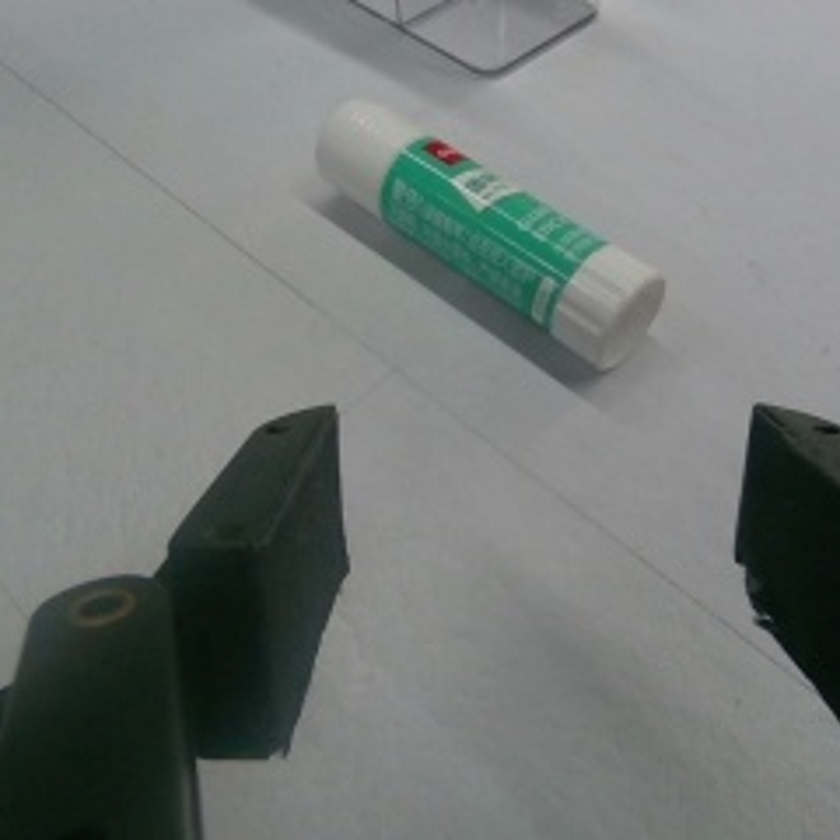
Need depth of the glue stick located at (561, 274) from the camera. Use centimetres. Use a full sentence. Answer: The camera sees the glue stick located at (561, 274) at a depth of 16.8 cm.
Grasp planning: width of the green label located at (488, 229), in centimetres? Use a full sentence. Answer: Measured across, the green label located at (488, 229) comes to 2.3 cm.
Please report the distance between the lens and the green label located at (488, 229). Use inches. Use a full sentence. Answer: The range from the camera to the green label located at (488, 229) is 6.9 in.
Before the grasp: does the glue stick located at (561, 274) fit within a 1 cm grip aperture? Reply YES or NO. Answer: NO
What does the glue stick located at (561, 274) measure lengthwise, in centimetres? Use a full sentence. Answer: At full length, the glue stick located at (561, 274) measures close to 9.9 cm.
